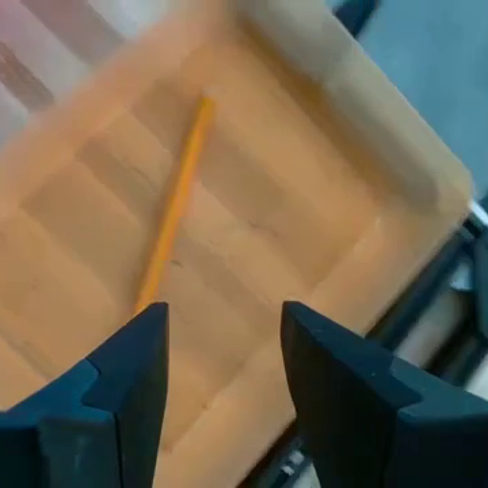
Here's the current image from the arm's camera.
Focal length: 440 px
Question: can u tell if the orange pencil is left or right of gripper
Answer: Left.

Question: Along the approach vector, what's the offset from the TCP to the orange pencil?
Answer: 6.6 inches.

